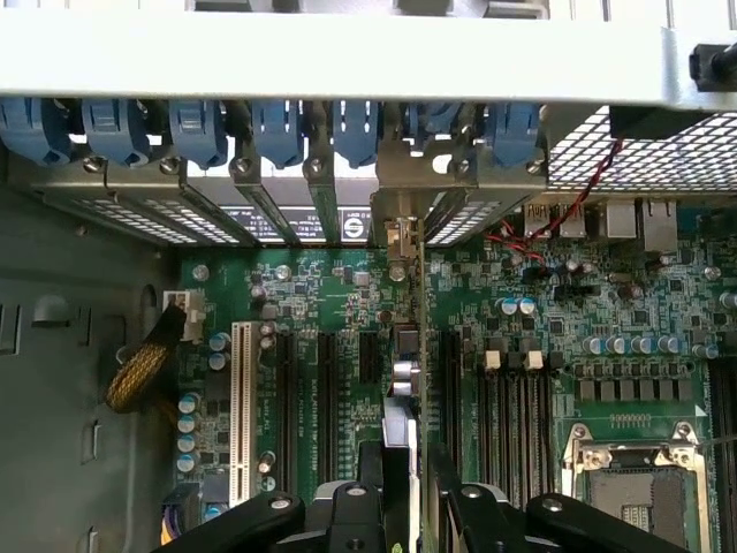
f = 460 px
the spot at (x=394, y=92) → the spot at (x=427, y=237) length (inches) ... 4.9
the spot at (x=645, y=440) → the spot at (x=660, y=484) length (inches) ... 0.9
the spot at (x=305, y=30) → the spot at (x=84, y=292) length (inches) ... 5.1
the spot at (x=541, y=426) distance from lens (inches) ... 9.0
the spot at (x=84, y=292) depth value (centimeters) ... 16.1
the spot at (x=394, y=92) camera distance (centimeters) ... 8.6
